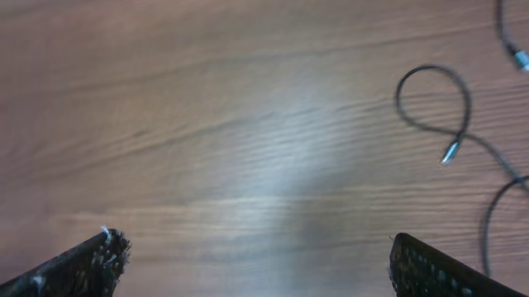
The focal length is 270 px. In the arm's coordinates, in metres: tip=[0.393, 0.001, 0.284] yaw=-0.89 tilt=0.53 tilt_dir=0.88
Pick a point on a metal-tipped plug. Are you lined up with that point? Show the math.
Metal-tipped plug: at (452, 148)
Where the gripper would land: (286, 189)
Error right in the image ≈ 0.221 m
Error up in the image ≈ 0.057 m
Image right, in the arm's axes = (cos(yaw), sin(yaw)) = (cos(-0.89), sin(-0.89)) = (0.629, -0.777)
Image up, in the arm's axes = (-sin(yaw), cos(yaw)) = (0.777, 0.629)
Move = error right · image right + error up · image up = 0.221 · (0.629, -0.777) + 0.057 · (0.777, 0.629) = (0.183, -0.136) m
Target = tip + move = (0.393, 0.001) + (0.183, -0.136) = (0.576, -0.135) m
Distance to move = √(0.183² + (-0.136)²) = 0.228 m
Lined up (within 0.02 m)? 0.228 ≥ 0.02, so no
